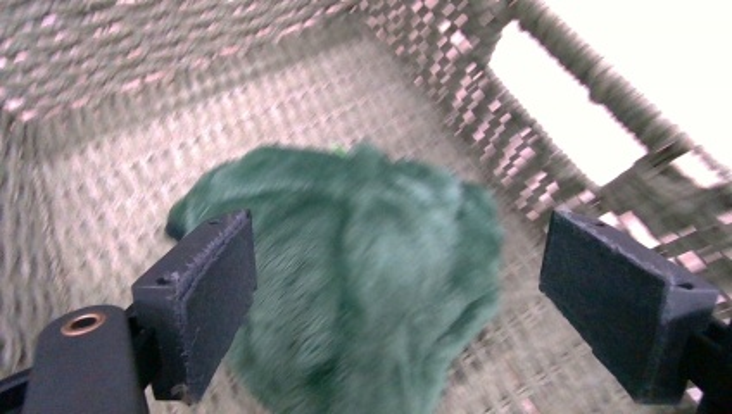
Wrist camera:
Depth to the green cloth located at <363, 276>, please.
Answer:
5.4 in
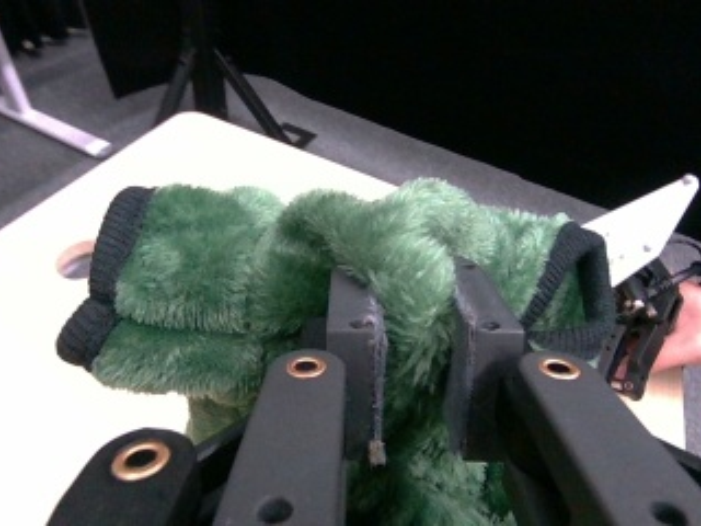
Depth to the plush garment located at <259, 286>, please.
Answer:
4.3 in
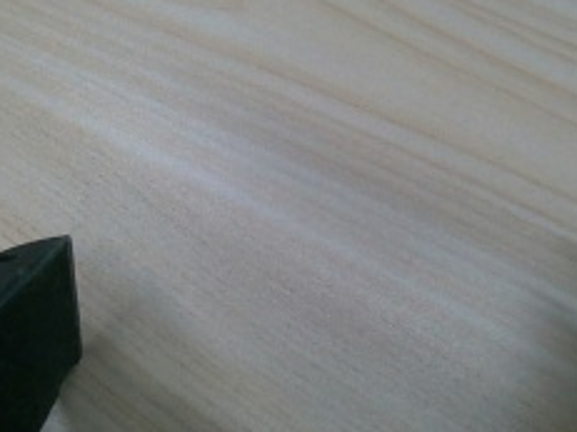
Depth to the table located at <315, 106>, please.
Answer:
4.8 in
